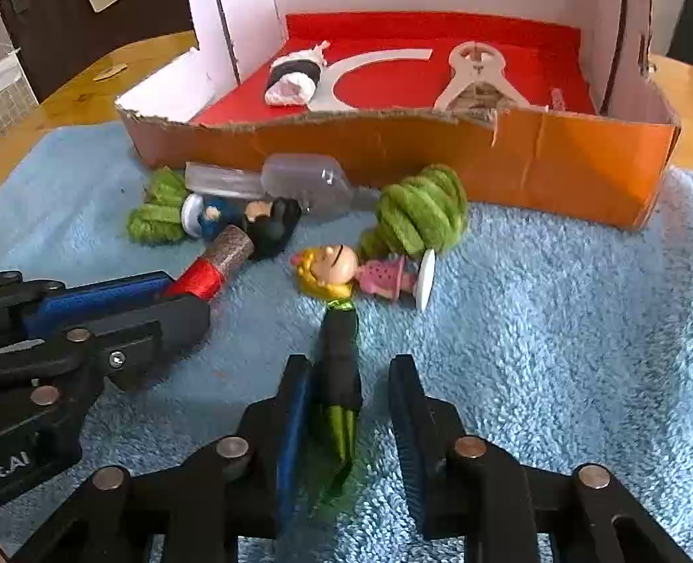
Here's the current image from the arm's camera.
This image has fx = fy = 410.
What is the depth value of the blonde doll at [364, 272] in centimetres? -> 14.1
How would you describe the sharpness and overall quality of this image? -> The image is somewhat soft and grainy, although the main objects remain clearly distinguishable.
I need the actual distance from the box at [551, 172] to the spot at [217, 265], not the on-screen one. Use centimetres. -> 12.7
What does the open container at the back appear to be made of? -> Cardboard
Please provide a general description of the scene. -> Black gripper jaws extend over a blue towel on a wooden surface, with another mechanical arm reaching in from the left. Small toy figures, bundles of green yarn-like material and clear plastic items lie on the towel. Behind them stands an open box with a red interior that holds several pale objects.
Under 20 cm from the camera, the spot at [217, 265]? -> yes
